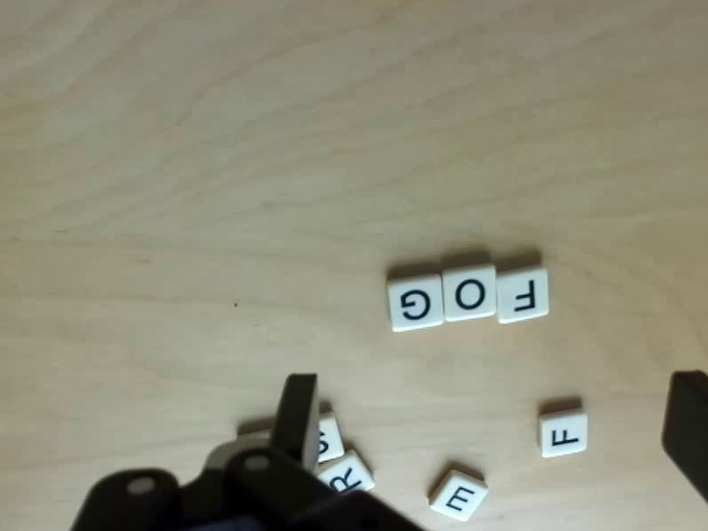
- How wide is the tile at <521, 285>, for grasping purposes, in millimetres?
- 18 millimetres
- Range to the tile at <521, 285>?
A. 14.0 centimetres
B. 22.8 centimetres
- B
